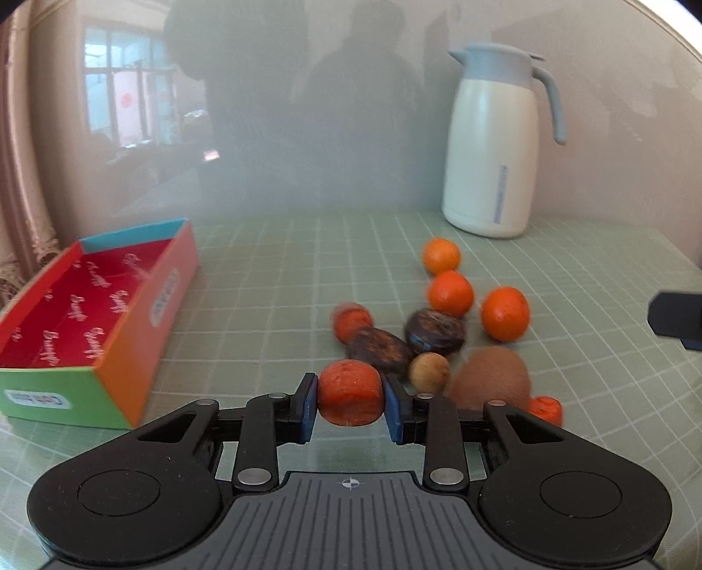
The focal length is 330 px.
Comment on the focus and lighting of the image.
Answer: Slightly soft and hazy, with daylight.
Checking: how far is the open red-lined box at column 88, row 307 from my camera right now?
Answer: 284 mm.
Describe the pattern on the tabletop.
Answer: It has a grid of pale crossing lines.
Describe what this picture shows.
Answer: A black gripper holds a reddish-orange round item above a pale green table with more round, fruit-like items, an open colourful box and a white jug with a blue-grey lid and handle.
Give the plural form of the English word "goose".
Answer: The plural of "goose" is "geese".
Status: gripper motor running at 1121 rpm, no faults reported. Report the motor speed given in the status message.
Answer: The motor speed is 1121 rpm.
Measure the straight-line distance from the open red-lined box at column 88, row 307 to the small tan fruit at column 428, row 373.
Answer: 357 mm.
